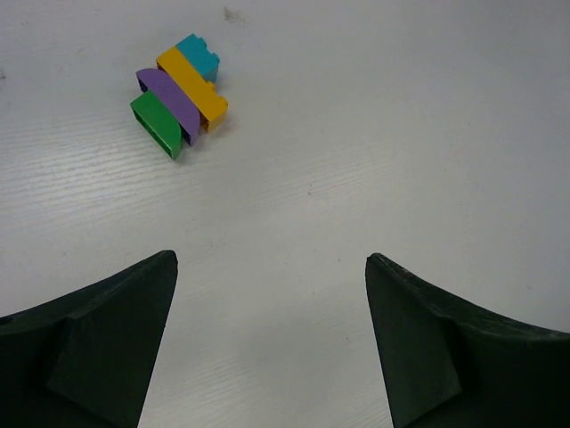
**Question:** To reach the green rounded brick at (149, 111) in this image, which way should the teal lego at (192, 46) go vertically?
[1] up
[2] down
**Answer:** 2

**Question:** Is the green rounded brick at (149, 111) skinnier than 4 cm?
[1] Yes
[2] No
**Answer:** 1

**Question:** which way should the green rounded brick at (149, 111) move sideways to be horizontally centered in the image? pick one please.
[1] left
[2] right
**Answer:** 2

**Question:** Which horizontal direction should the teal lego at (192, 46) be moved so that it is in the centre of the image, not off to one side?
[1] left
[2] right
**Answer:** 2

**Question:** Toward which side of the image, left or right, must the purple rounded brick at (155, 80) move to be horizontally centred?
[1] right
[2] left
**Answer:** 1

